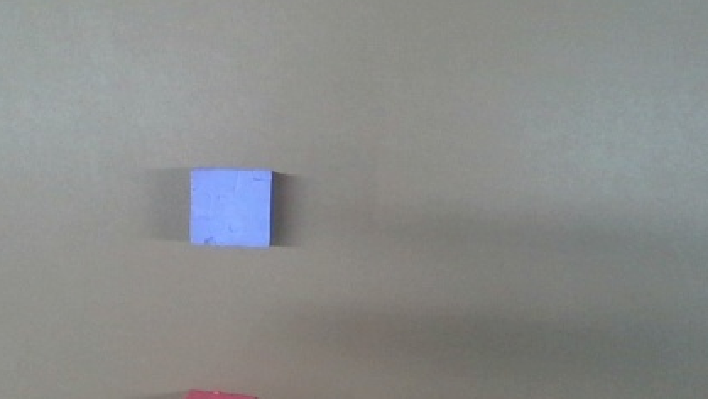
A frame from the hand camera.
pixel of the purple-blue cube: 232,207
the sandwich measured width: No sandwich in view
